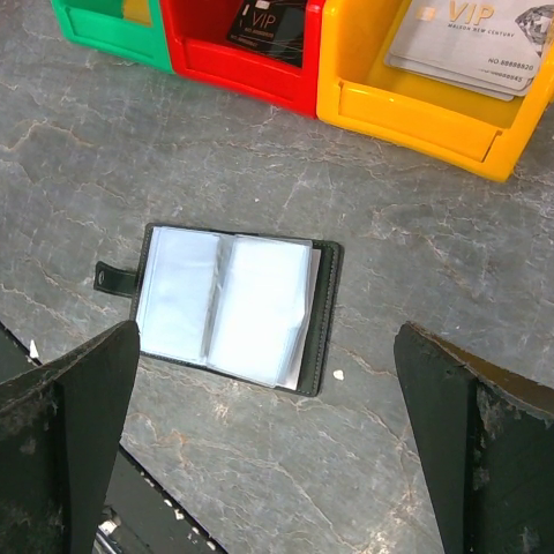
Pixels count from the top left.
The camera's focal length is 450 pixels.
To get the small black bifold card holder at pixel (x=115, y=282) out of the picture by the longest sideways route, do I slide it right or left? right
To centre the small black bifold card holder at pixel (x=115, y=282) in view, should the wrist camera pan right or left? left
